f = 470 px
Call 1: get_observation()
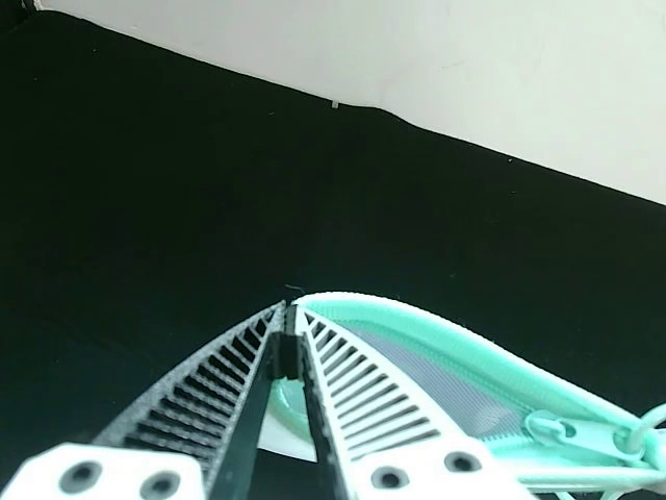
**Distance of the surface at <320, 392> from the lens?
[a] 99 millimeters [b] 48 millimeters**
a

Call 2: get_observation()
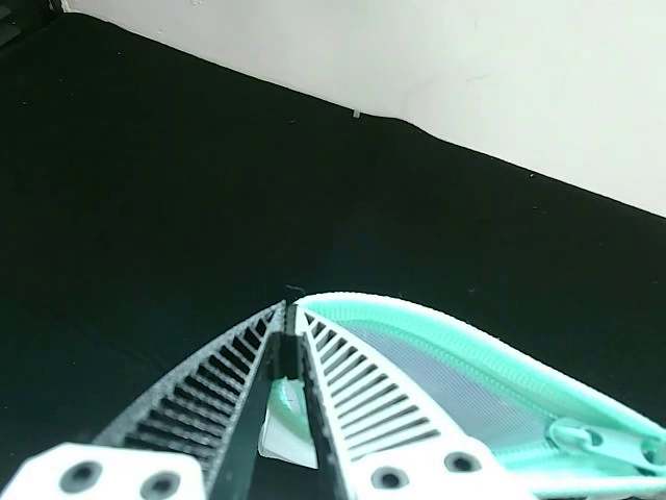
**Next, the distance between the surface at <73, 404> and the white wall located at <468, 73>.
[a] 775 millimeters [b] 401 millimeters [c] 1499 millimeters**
b

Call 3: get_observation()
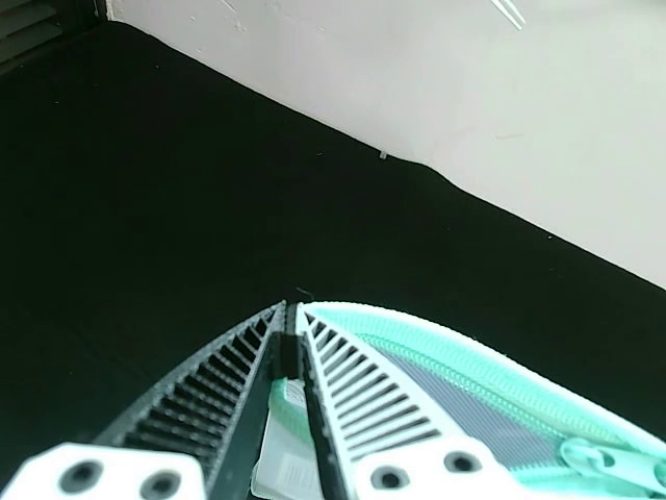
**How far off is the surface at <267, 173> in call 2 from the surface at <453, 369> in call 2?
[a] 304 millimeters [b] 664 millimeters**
a

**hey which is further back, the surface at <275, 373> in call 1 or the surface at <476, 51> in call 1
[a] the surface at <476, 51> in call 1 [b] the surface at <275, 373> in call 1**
a

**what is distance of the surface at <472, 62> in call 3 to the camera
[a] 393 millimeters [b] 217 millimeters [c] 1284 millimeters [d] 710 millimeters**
a

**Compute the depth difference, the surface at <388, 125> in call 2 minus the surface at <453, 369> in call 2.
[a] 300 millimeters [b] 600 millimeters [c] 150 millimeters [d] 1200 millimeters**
a

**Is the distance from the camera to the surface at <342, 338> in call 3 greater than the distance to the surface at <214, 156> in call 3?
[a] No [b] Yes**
a

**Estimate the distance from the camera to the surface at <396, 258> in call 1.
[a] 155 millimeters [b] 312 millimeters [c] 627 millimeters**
b

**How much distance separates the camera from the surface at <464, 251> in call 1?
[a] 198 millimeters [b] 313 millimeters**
b

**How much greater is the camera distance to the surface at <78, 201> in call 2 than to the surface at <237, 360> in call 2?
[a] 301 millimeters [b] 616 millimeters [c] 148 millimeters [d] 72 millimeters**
a

